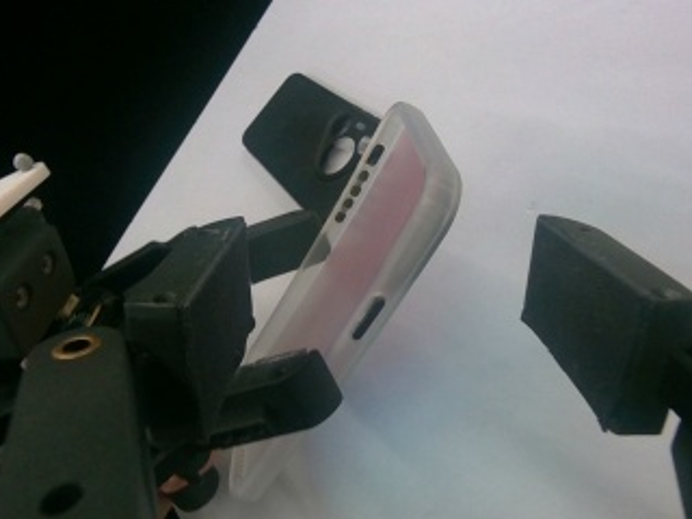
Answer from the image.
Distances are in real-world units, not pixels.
Can you estimate how far the point at (431, 386) is from the point at (513, 344)?

4.2 centimetres

Let me know the depth of the point at (613, 327).

7.9 centimetres

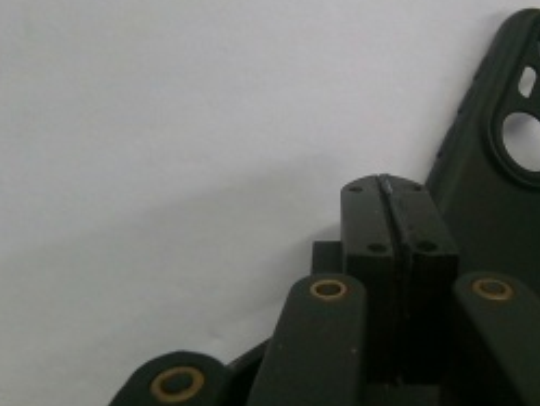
Can you estimate how far the point at (350, 64) is from the point at (172, 305)?

8.1 centimetres

Let me know the depth of the point at (413, 292).

7.8 centimetres

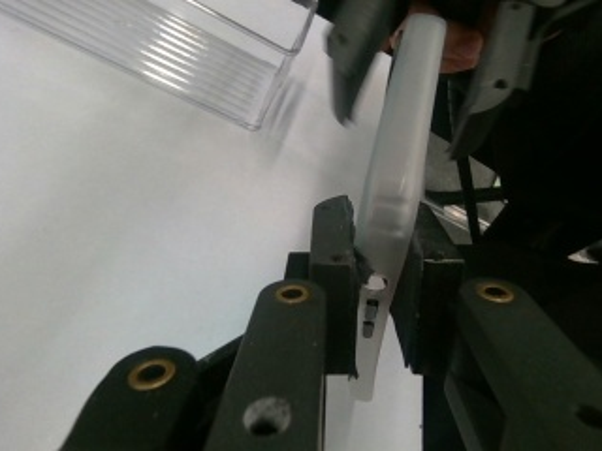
Can you estimate how far the point at (53, 68) is from the point at (78, 222)?

11.9 centimetres

Let me know the depth of the point at (185, 233).

24.6 centimetres

